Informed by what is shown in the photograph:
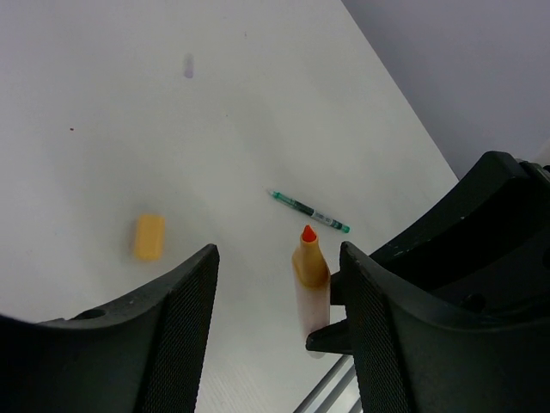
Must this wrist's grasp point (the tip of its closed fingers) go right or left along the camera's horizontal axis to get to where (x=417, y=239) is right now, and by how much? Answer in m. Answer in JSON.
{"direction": "right", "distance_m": 0.069}

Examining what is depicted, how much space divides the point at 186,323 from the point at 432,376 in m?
0.07

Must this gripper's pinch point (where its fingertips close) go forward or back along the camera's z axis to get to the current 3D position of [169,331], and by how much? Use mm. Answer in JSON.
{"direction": "back", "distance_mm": 63}

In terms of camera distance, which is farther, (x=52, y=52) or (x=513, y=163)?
(x=52, y=52)

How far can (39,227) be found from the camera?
0.28m

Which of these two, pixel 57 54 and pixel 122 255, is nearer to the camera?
pixel 122 255

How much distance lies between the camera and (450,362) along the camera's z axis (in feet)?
0.17

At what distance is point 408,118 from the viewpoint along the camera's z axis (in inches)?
24.67

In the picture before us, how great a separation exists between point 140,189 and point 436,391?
318 millimetres

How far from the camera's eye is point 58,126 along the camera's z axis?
31.0 cm

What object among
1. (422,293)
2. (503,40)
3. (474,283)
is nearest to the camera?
(422,293)

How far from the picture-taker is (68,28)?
0.35 metres

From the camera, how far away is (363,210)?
0.48 metres

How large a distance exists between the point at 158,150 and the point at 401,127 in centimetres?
43.6

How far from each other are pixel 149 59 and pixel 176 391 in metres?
0.39

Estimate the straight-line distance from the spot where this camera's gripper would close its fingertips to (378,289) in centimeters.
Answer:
6.5

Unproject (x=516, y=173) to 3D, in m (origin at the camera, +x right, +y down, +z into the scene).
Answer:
(0.099, -0.014, 0.139)

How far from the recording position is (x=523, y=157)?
0.61 metres

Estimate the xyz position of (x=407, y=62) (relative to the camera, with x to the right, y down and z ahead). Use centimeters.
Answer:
(25.8, -29.3, 67.5)

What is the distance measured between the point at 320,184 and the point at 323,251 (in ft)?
0.30

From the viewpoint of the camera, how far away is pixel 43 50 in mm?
327

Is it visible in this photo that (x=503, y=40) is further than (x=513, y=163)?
Yes

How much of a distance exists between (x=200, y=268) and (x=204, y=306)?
0.02m

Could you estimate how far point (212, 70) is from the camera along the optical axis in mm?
426

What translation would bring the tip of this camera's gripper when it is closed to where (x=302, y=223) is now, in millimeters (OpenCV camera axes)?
(30, 0, 265)

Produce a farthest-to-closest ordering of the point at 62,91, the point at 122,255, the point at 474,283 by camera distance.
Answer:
the point at 62,91 > the point at 122,255 > the point at 474,283

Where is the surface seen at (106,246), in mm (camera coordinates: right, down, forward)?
(-153, 34, 295)
